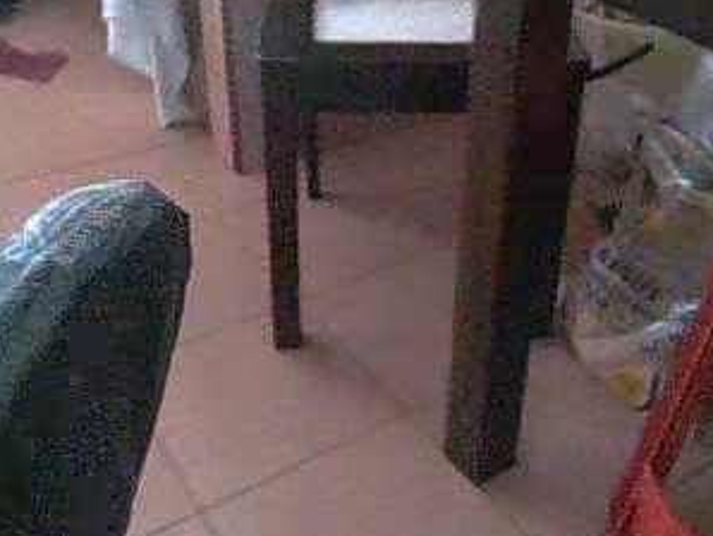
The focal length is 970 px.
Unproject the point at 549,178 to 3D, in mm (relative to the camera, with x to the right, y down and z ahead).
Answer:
(184, -87, 913)

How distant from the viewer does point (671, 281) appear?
3.716 ft

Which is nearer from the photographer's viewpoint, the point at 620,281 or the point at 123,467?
the point at 123,467

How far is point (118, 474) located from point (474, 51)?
0.814 metres

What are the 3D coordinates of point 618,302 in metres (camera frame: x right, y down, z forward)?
(0.334, 0.043, 1.218)

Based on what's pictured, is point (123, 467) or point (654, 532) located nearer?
point (123, 467)

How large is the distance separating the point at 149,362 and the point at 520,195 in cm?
83.7

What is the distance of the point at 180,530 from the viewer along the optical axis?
1.099m

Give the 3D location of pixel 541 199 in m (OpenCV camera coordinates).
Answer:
(0.180, -0.067, 0.926)

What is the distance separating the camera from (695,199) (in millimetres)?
1017

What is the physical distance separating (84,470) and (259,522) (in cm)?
106.1

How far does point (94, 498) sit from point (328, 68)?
1.044 meters

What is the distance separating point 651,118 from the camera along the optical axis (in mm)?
1188

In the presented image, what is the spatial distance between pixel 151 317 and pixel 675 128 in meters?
1.194

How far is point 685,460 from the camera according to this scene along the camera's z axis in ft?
3.809

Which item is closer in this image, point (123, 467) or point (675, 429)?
point (123, 467)

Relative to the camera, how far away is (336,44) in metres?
1.136

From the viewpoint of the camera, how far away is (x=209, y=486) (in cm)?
114.8

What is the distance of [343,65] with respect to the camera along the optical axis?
3.594ft

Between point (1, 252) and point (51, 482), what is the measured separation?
0.020 m

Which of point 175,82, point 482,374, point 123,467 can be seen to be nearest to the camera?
point 123,467

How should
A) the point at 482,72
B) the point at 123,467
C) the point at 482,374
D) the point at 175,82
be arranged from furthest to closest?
1. the point at 175,82
2. the point at 482,374
3. the point at 482,72
4. the point at 123,467

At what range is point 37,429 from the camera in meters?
0.072
